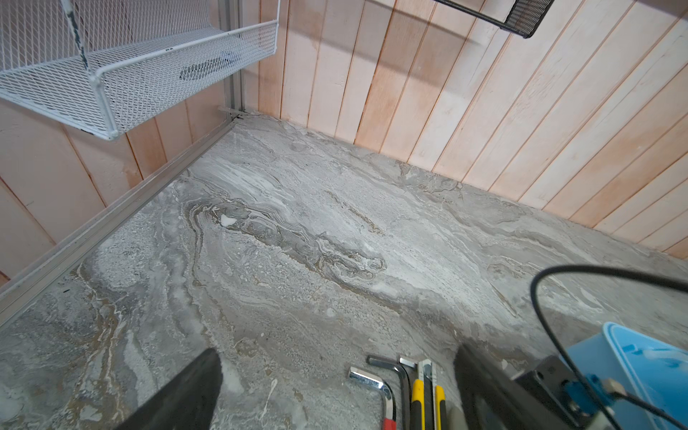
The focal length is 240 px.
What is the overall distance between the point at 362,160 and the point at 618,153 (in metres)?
0.525

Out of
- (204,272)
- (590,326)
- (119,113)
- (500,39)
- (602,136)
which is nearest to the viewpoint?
(119,113)

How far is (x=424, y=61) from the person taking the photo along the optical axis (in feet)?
1.540

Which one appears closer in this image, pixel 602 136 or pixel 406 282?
pixel 406 282

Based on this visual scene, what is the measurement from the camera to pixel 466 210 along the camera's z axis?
19.15 inches

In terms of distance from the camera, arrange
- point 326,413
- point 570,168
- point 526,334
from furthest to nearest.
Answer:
1. point 570,168
2. point 526,334
3. point 326,413

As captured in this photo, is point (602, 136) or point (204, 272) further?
point (602, 136)

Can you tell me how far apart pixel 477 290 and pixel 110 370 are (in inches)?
16.83

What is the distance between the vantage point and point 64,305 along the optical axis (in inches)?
8.89

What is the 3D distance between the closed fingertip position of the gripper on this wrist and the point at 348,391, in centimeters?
17.5

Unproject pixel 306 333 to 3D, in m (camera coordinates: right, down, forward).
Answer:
(-0.033, 0.113, 0.260)

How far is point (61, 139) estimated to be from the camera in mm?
277

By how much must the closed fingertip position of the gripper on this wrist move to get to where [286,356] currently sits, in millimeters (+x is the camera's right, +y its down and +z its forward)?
(-50, 75, 148)

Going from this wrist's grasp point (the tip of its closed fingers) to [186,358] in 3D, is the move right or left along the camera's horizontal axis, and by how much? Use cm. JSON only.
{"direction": "left", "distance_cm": 13.8}

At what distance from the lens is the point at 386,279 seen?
0.331 m

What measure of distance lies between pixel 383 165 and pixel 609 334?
1.309ft

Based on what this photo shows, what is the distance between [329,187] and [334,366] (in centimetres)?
26.9

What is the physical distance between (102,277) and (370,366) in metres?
0.291

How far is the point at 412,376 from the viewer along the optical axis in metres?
0.257

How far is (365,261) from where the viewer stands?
34.3 cm

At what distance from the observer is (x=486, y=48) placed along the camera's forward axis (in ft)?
1.446

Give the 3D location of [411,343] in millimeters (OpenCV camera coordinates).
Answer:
(86, 133, 281)

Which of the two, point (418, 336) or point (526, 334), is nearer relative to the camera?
point (418, 336)

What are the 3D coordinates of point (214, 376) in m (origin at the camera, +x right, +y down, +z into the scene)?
(-0.045, 0.053, 0.089)

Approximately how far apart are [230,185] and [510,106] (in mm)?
551

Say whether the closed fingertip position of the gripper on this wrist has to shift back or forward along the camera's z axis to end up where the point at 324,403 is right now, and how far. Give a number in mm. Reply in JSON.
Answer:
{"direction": "forward", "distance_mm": 130}

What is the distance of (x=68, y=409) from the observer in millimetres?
183
